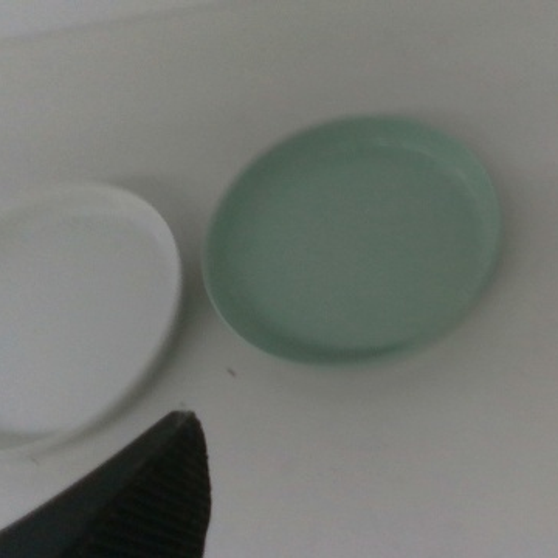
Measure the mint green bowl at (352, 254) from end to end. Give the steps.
Actual size ≈ 18.1 cm
Edge pixels: (206, 241), (498, 241)
Apparent size = 498 - 206 = 292 px
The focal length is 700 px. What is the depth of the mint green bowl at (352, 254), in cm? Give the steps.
Depth = focal length * actual size / apparent size = 700 * 18.1 / 292 = 43.4 cm
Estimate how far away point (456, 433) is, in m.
0.362
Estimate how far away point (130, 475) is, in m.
0.092
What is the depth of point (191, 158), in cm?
50.8
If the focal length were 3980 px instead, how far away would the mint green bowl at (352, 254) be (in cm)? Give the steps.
Depth = focal length * actual size / apparent size = 3980 * 18.1 / 292 = 246.7 cm
